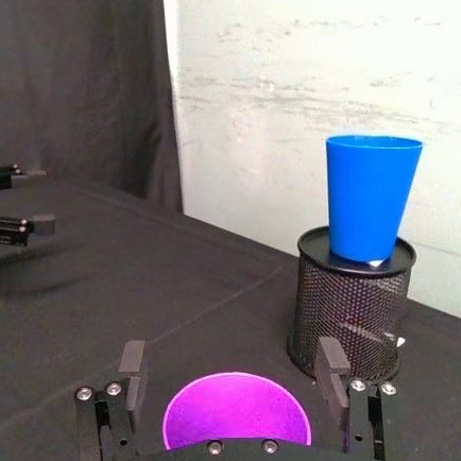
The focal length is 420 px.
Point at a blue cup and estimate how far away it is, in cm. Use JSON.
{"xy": [370, 169], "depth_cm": 26.6}
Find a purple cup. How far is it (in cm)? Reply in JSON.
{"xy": [236, 404], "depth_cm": 20.4}
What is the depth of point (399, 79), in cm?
63.5
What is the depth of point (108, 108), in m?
0.938
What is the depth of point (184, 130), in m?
1.074
